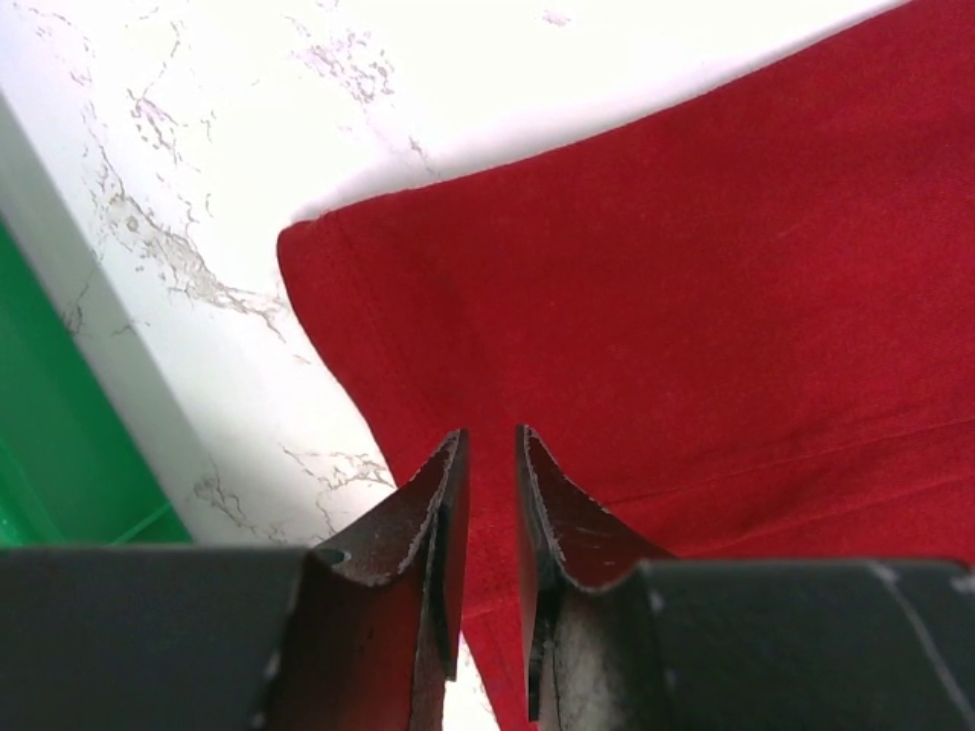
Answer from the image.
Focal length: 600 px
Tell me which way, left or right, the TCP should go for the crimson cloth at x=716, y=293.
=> Relative to my fingers, the crimson cloth is on my right.
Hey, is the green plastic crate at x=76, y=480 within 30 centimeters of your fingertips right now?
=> yes
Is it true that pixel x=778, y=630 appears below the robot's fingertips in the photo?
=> Yes.
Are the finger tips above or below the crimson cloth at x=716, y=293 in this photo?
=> The finger tips appear below the crimson cloth at x=716, y=293 in the photo.
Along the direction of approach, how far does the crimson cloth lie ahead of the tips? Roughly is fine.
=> Only counting the approach direction, the crimson cloth is forward of the fingertip plane by 4 centimeters.
